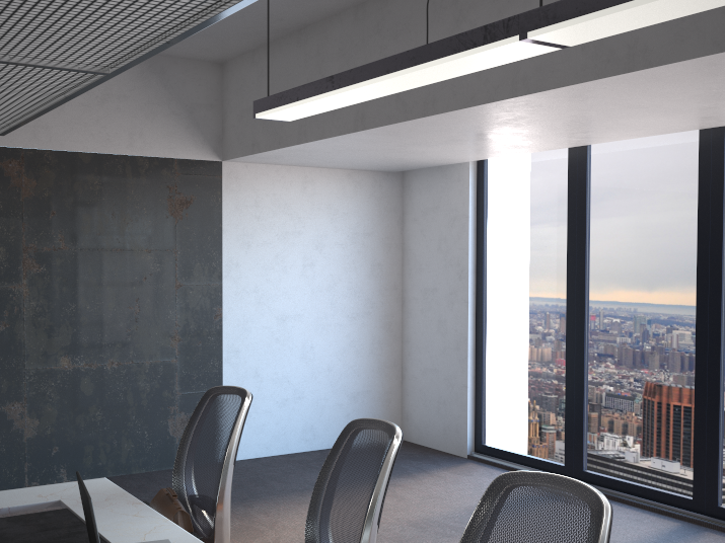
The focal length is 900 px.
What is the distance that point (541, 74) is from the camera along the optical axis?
14.5 feet

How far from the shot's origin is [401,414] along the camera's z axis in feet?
28.2

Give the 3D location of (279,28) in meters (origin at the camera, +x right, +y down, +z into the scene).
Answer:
(-0.59, -1.72, 6.40)

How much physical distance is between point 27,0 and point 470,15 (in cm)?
319

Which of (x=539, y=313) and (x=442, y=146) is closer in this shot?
(x=442, y=146)

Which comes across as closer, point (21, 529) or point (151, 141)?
point (21, 529)

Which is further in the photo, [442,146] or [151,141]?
[151,141]

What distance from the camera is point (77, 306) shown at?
6.87 meters

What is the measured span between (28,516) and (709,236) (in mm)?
4478

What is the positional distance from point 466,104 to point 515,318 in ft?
9.51

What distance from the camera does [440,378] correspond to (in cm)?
808

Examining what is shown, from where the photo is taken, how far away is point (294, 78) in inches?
256

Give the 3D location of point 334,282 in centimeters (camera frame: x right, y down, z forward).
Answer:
(-26, 10, 815)

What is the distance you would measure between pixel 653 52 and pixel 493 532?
2.43 metres

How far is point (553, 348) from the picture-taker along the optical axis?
7.06m

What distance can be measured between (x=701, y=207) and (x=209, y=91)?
13.0 ft

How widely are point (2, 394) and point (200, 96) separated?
2824mm

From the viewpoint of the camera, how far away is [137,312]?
23.4ft

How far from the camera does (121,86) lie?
7.05m

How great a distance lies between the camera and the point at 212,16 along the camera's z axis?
7.07 ft

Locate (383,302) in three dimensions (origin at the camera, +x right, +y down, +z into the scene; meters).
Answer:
(0.20, 0.29, 8.45)

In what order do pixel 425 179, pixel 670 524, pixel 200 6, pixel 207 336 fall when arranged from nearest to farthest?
pixel 200 6
pixel 670 524
pixel 207 336
pixel 425 179

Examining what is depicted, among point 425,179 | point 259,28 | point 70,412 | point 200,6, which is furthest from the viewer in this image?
point 425,179
